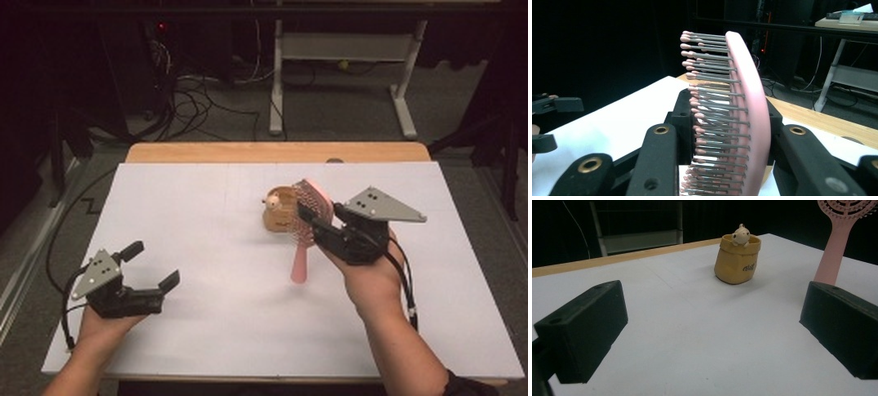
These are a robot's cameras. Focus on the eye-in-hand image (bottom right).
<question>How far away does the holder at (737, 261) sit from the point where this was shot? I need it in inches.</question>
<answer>12.4 in</answer>
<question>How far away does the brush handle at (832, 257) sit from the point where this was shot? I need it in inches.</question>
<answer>9.6 in</answer>
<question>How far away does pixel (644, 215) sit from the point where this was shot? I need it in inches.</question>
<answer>64.7 in</answer>
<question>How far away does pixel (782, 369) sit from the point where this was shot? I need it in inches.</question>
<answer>7.6 in</answer>
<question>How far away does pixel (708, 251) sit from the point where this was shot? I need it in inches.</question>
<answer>19.0 in</answer>
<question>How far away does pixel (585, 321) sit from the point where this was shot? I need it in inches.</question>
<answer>2.4 in</answer>
